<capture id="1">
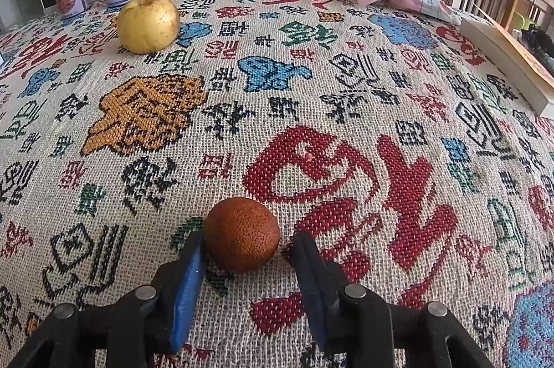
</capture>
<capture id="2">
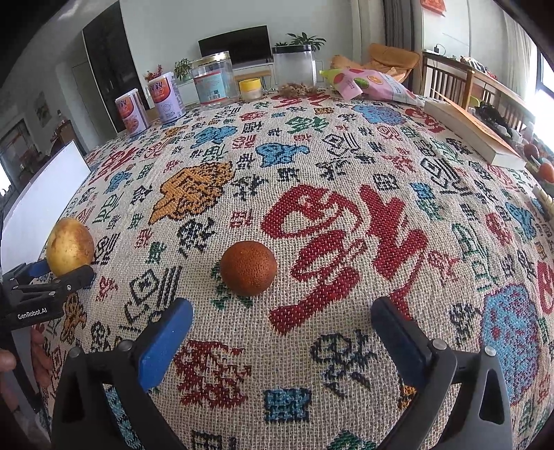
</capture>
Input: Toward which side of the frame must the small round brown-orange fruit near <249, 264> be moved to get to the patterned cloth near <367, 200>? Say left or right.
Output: right
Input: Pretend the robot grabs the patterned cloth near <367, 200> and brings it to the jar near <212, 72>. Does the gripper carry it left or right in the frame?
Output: left
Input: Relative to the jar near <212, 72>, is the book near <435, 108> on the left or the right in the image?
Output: right
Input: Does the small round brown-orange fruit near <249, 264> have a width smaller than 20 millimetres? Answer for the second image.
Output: no
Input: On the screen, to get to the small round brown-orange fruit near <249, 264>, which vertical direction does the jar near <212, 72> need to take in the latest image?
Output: down
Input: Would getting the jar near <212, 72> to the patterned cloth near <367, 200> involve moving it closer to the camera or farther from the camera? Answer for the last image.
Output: closer
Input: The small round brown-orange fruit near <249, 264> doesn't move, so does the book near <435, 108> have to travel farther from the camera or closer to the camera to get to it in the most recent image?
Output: closer
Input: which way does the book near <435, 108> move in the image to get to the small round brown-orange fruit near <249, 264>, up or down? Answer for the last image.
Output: down
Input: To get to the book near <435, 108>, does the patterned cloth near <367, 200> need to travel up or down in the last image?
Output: up
